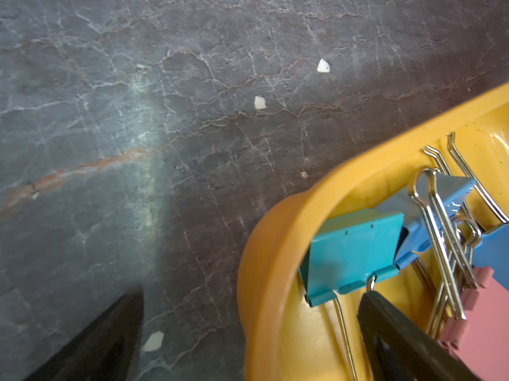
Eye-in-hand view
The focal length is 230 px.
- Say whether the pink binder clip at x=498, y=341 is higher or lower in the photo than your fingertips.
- lower
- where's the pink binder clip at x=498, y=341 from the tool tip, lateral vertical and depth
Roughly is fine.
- right: 11 centimeters, down: 3 centimeters, forward: 0 centimeters
